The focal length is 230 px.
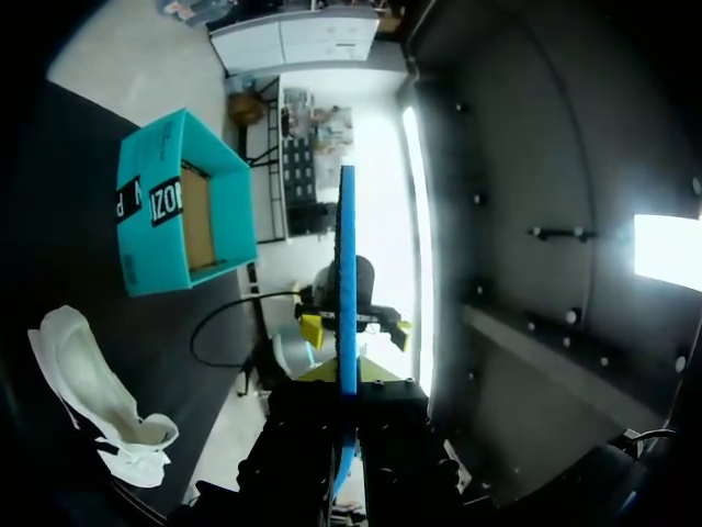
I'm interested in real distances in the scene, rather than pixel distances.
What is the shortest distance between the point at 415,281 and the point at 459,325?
1001mm

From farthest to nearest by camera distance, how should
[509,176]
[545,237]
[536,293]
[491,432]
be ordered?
[491,432] → [509,176] → [536,293] → [545,237]

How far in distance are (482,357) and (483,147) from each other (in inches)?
119.28

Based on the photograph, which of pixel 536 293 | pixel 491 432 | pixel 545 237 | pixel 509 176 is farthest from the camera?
pixel 491 432

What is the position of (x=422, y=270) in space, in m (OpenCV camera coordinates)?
(0.970, 0.007, 3.122)

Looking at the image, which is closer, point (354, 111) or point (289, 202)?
point (289, 202)

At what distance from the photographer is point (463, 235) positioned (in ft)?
10.037

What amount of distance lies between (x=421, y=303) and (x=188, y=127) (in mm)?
3377

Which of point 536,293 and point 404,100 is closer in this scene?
point 536,293

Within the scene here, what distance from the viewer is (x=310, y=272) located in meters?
3.170

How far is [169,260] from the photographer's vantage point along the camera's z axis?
0.830 feet

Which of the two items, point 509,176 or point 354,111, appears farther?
point 354,111

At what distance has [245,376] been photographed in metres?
2.100

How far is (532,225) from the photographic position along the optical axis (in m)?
1.905

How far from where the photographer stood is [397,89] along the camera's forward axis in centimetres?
285.0

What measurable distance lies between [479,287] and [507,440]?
2408 millimetres

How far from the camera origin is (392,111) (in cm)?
304.4

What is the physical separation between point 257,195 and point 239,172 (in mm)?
2628

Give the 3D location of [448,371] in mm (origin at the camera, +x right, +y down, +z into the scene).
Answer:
(1597, 1706, 3400)

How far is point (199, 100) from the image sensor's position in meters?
1.417

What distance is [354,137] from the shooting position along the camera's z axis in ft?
9.846

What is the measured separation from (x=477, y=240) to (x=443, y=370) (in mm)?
2153

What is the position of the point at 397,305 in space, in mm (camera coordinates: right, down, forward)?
(673, 537, 3425)
